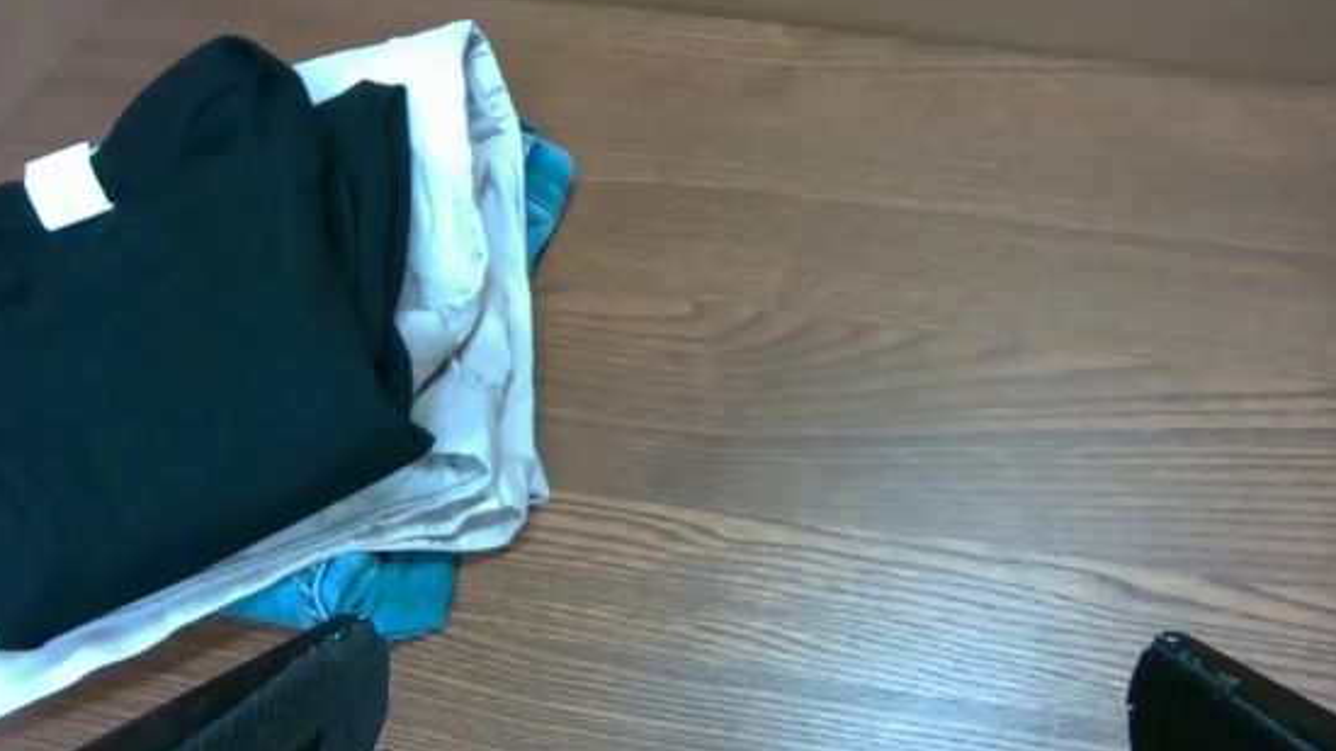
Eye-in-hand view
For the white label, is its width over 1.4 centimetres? Yes
